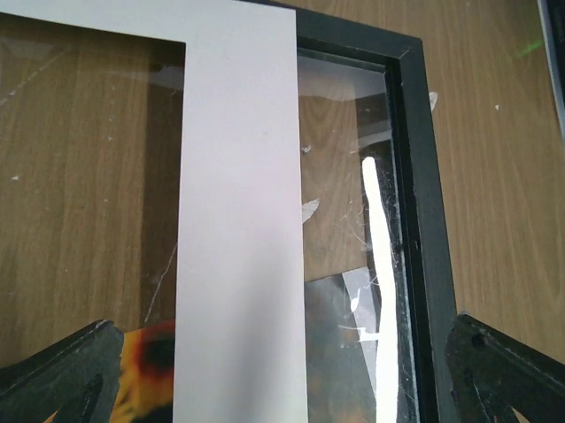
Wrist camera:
Taking 0.12 metres as the threshold, is point 334,80 beyond it from the camera? Return a boolean.
Answer:
True
Taking 0.07 metres as the threshold, is point 332,284 beyond it from the camera? Return a boolean.
Answer:
True
Taking 0.2 metres as the threshold, is point 183,151 beyond it from the camera? Return a boolean.
Answer:
False
Taking 0.07 metres as the threshold, is point 312,345 beyond it from the camera? Return a boolean.
Answer:
True
Taking 0.2 metres as the threshold, is point 308,265 beyond it from the camera? Return a boolean.
Answer:
False
Taking 0.09 metres as the threshold, is point 410,247 beyond it from the camera? Return a boolean.
Answer:
True
Depth reading at point 393,199?
Answer:
About 0.19 metres.
